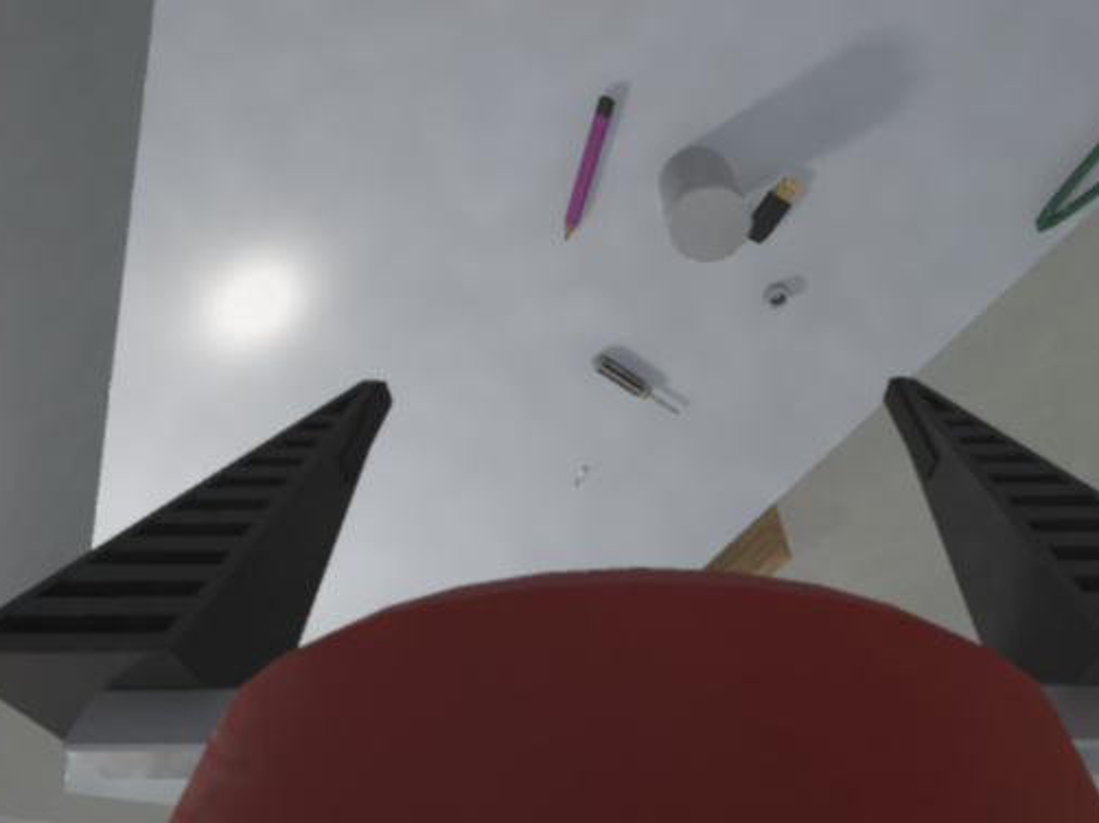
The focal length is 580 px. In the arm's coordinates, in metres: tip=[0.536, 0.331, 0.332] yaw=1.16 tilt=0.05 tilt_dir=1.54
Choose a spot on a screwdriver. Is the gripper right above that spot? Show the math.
Screwdriver: at (625, 379)
Spot straight below the gripper: (616, 76)
Gap right in the picture ≈ 0.001 m
Gap up in the picture ≈ -0.212 m
Picture right, in the arm's axes = (cos(yaw), sin(yaw)) = (cos(1.16), sin(1.16)) = (0.399, 0.917)
Picture up, in the arm's axes = (-sin(yaw), cos(yaw)) = (-0.917, 0.399)
Move = gap right · picture right + gap up · picture up = 0.001 · (0.399, 0.917) + (-0.212) · (-0.917, 0.399) = (0.195, -0.084) m
New position = tip + move = (0.536, 0.331) + (0.195, -0.084) = (0.731, 0.247) m
Length of the move = √(0.195² + (-0.084)²) = 0.212 m
Lined up (within 0.02 m)? 0.212 ≥ 0.02, so no
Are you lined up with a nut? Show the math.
Nut: at (776, 290)
Spot straight below the gripper: (616, 76)
Gap right in the picture ≈ 0.108 m
Gap up in the picture ≈ -0.140 m
Picture right, in the arm's axes = (cos(yaw), sin(yaw)) = (cos(1.16), sin(1.16)) = (0.399, 0.917)
Picture up, in the arm's axes = (-sin(yaw), cos(yaw)) = (-0.917, 0.399)
Move = gap right · picture right + gap up · picture up = 0.108 · (0.399, 0.917) + (-0.140) · (-0.917, 0.399) = (0.171, 0.043) m
New position = tip + move = (0.536, 0.331) + (0.171, 0.043) = (0.707, 0.374) m
Length of the move = √(0.171² + 0.043²) = 0.176 m
Lined up (within 0.02 m)? 0.176 ≥ 0.02, so no
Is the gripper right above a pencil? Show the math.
Pencil: at (587, 163)
Spot straight below the gripper: (616, 76)
Gap right in the picture ≈ -0.019 m
Gap up in the picture ≈ -0.046 m
Picture right, in the arm's axes = (cos(yaw), sin(yaw)) = (cos(1.16), sin(1.16)) = (0.399, 0.917)
Picture up, in the arm's axes = (-sin(yaw), cos(yaw)) = (-0.917, 0.399)
Move = gap right · picture right + gap up · picture up = -0.019 · (0.399, 0.917) + (-0.046) · (-0.917, 0.399) = (0.035, -0.036) m
New position = tip + move = (0.536, 0.331) + (0.035, -0.036) = (0.571, 0.295) m
Length of the move = √(0.035² + (-0.036)²) = 0.050 m
Lined up (within 0.02 m)? 0.050 ≥ 0.02, so no
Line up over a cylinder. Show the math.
Cylinder: at (703, 206)
Spot straight below the gripper: (616, 76)
Gap right in the picture ≈ 0.043 m
Gap up in the picture ≈ -0.052 m
Picture right, in the arm's axes = (cos(yaw), sin(yaw)) = (cos(1.16), sin(1.16)) = (0.399, 0.917)
Picture up, in the arm's axes = (-sin(yaw), cos(yaw)) = (-0.917, 0.399)
Move = gap right · picture right + gap up · picture up = 0.043 · (0.399, 0.917) + (-0.052) · (-0.917, 0.399) = (0.065, 0.019) m
New position = tip + move = (0.536, 0.331) + (0.065, 0.019) = (0.601, 0.350) m
Length of the move = √(0.065² + 0.019²) = 0.068 m
Already lined up (within 0.02 m)? 0.068 ≥ 0.02, so no
